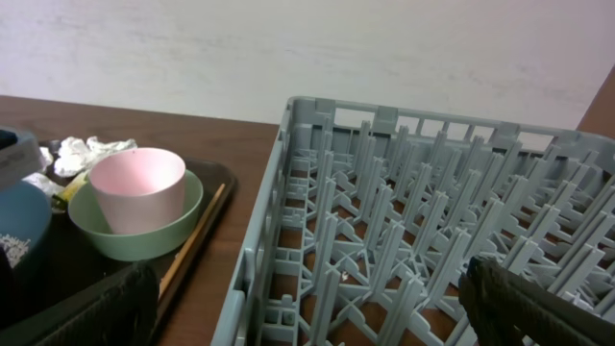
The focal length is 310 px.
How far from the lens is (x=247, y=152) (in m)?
0.504

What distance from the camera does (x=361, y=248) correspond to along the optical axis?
321mm

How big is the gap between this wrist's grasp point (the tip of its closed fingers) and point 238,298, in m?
0.080

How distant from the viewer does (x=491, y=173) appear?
0.412 metres

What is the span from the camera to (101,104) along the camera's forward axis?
60.6 centimetres

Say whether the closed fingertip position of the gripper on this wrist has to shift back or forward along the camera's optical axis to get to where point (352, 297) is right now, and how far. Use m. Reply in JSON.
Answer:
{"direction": "forward", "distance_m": 0.179}

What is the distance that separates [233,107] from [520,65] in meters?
0.528

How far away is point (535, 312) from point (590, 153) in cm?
52.8

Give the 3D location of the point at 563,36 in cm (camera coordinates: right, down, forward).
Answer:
(43.8, -22.9, 52.2)

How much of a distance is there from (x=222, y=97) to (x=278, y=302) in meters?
0.438

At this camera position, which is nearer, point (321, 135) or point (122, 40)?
point (321, 135)

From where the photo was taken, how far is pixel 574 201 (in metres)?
0.446

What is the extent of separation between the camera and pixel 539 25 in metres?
0.515

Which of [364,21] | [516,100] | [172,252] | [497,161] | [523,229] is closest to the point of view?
[172,252]

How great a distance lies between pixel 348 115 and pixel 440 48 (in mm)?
201

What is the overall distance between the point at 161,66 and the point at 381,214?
48.6 cm

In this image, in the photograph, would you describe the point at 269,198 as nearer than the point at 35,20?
Yes

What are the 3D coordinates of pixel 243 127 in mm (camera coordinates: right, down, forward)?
(-114, -83, 584)

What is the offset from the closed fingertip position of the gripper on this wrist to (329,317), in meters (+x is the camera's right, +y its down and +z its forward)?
(0.017, 0.065, 0.119)

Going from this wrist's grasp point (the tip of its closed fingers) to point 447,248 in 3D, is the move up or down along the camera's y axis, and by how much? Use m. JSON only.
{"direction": "down", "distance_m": 0.028}

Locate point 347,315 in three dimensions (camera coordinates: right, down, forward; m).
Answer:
(0.035, 0.117, 0.253)

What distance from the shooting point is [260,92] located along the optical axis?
58.6 centimetres

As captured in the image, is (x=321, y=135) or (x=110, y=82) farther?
(x=110, y=82)

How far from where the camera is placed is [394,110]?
449 millimetres

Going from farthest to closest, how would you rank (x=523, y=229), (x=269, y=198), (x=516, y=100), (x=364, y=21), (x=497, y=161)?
(x=516, y=100) > (x=364, y=21) > (x=497, y=161) > (x=523, y=229) > (x=269, y=198)

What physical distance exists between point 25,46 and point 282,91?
467mm

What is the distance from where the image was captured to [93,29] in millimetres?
537
